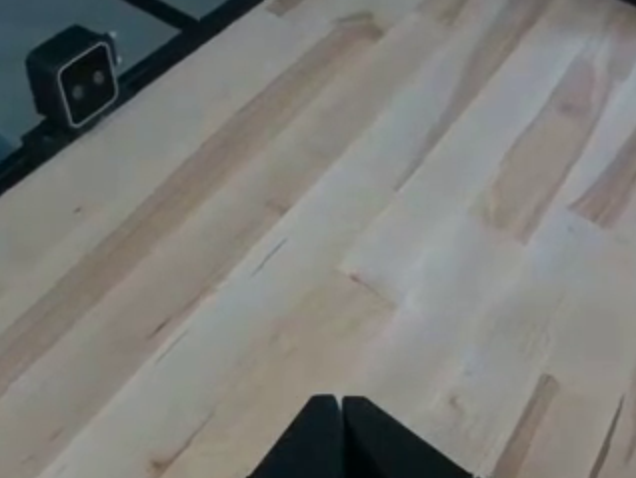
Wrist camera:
1. Teleop here, how wide is the small black box so I can set the jaws?
5.1 centimetres.
2. Along the viewing direction, how far away is the small black box?
37.7 centimetres.
